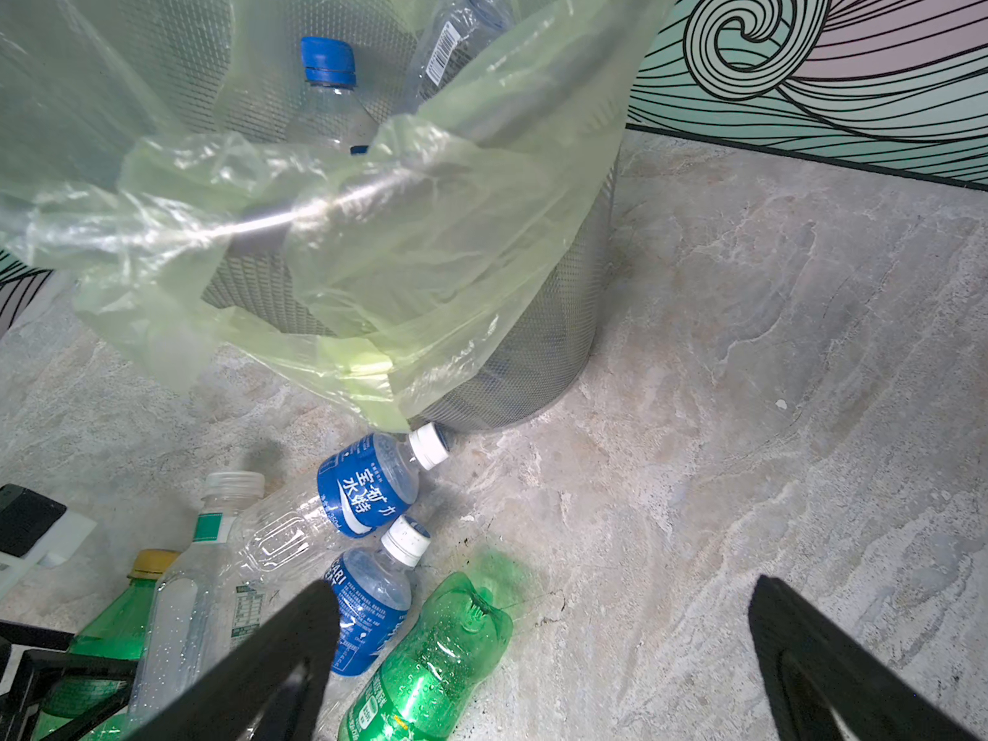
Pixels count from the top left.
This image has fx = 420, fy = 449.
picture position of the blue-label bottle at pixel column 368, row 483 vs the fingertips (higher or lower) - higher
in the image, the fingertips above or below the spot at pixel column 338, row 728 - above
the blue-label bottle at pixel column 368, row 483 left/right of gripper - left
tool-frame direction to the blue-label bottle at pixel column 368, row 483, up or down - down
